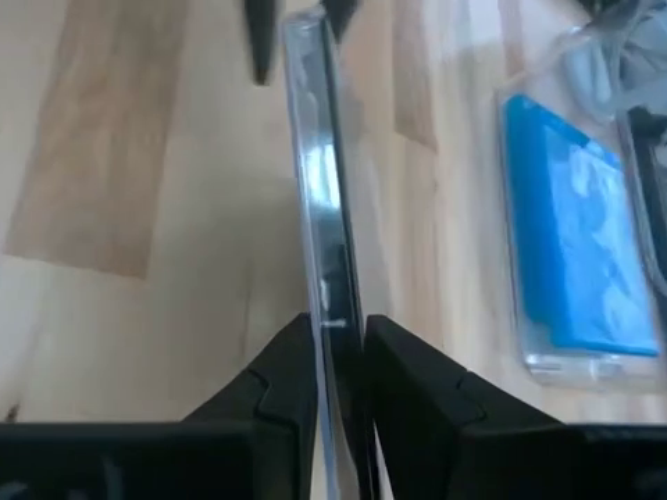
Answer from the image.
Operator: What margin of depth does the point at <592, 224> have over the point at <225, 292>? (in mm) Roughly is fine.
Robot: about 158 millimetres
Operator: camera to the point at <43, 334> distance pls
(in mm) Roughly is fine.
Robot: about 138 millimetres
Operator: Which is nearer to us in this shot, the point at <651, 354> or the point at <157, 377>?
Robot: the point at <157, 377>
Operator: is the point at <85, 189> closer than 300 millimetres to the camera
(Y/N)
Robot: Y
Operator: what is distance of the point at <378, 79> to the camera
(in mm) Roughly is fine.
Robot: about 278 millimetres
